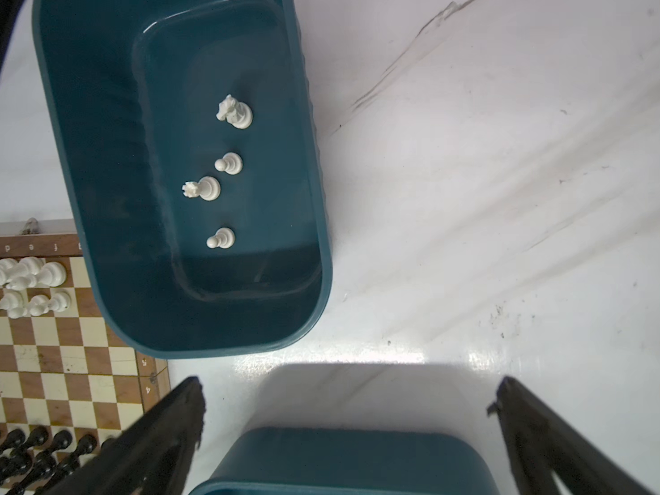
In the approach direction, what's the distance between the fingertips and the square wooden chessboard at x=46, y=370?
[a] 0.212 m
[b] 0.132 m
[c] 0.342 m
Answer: [b]
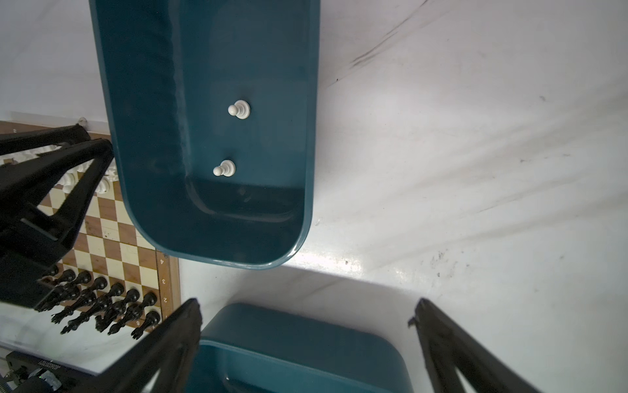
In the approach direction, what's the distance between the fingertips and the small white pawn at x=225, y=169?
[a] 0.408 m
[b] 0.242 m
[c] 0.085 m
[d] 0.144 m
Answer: [d]
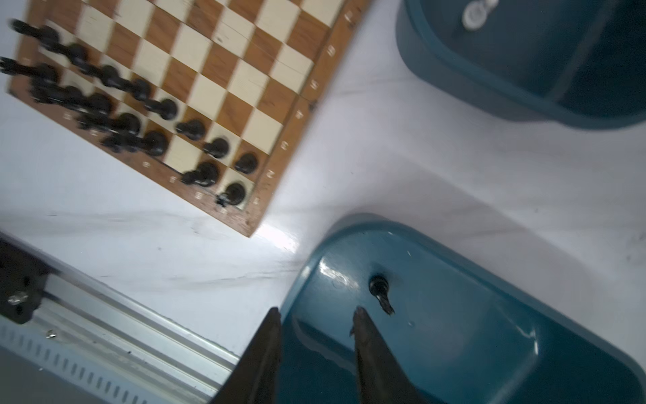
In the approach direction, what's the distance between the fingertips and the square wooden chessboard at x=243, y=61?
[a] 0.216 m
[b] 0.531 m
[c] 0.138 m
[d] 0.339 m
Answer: [c]
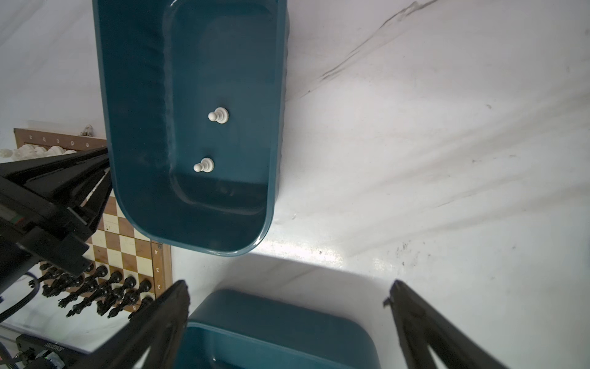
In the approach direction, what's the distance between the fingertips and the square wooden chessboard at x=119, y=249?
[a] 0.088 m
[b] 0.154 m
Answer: [b]
